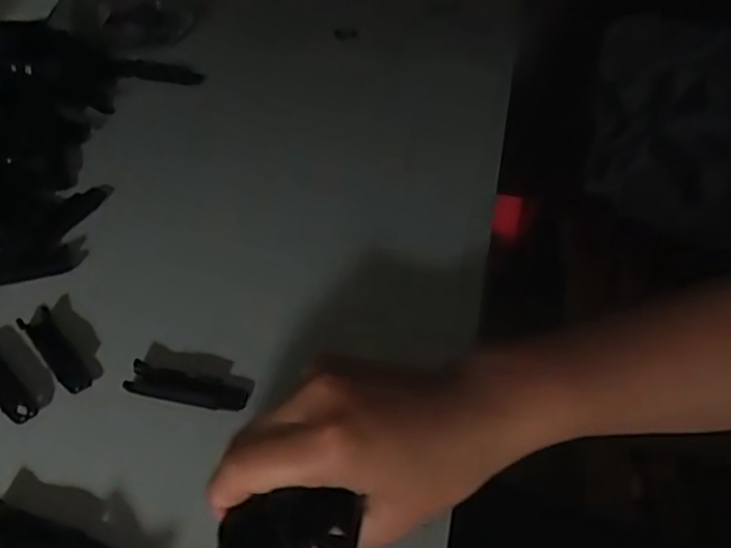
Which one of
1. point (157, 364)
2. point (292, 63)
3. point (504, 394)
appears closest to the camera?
point (504, 394)

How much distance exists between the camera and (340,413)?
259mm

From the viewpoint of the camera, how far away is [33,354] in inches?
14.60

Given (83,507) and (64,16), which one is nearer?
(83,507)

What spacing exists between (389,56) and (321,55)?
0.310 ft

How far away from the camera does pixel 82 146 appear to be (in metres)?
0.535

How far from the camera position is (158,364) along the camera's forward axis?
36.9cm

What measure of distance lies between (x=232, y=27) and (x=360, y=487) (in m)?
0.782

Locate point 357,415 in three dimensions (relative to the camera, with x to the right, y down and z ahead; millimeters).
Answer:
(-4, 53, 260)

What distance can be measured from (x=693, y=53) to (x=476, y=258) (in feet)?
1.780

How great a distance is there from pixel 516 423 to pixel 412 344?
0.595ft

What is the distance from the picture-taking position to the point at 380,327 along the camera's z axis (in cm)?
46.6

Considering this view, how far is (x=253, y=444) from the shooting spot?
0.262 metres

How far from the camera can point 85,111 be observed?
1.852ft

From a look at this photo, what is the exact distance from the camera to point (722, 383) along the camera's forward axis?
32.4cm

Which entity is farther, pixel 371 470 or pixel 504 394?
pixel 504 394

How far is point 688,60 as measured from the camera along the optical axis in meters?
0.837

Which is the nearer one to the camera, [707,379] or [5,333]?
[707,379]

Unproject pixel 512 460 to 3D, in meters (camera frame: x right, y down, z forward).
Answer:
(0.059, 0.077, 0.296)

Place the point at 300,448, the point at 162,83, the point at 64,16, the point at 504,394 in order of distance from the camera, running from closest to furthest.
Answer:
the point at 300,448, the point at 504,394, the point at 162,83, the point at 64,16

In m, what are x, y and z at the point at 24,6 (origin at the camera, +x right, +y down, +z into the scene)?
(-0.365, -0.287, 0.709)

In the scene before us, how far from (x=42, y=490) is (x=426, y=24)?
78.0cm

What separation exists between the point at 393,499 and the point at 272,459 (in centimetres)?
4.9
